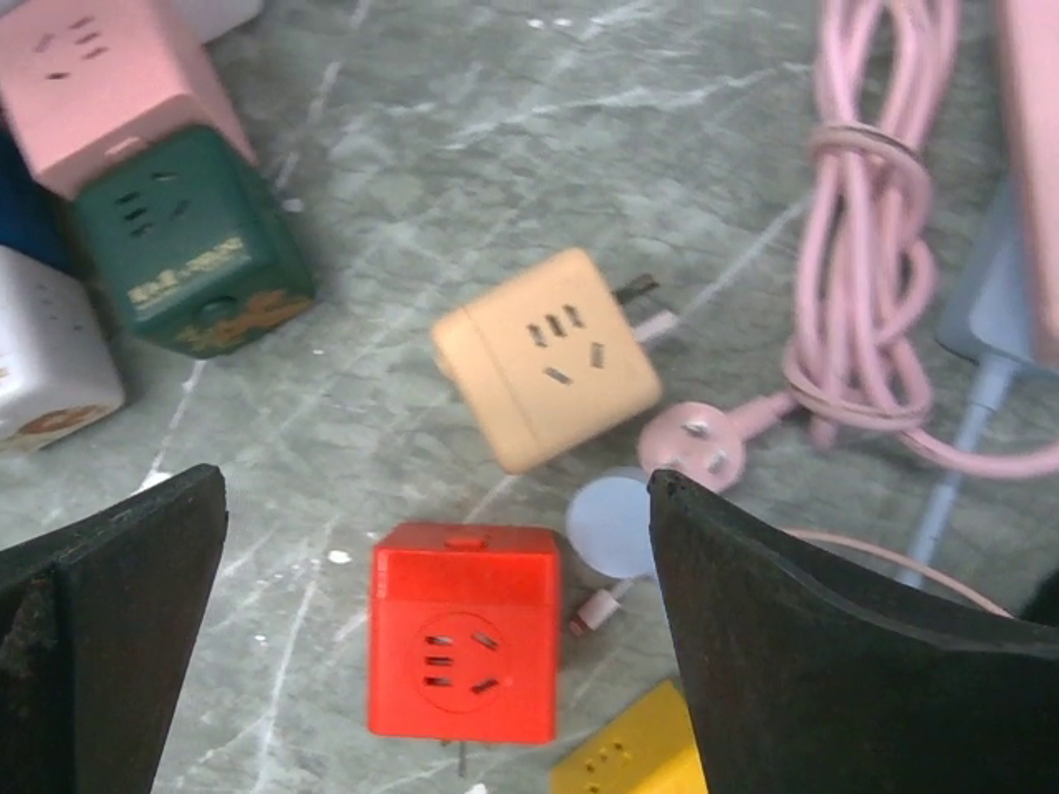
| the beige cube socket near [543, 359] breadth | 56 millimeters |
